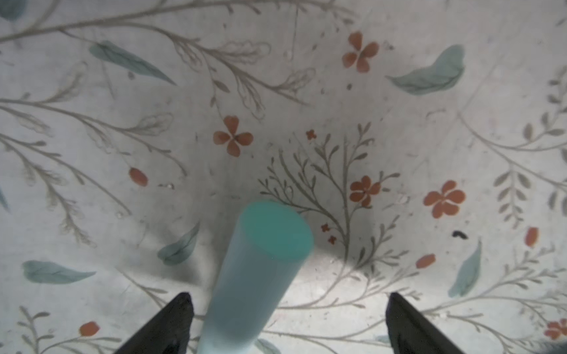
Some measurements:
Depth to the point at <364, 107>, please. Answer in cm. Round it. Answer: 8 centimeters
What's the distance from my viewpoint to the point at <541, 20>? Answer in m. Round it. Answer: 0.08 meters
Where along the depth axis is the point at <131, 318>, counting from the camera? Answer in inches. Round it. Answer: 4 inches
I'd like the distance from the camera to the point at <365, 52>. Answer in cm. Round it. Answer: 8 centimeters
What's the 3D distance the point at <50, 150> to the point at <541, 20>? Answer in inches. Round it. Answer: 7 inches
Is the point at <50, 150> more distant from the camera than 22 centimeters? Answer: no
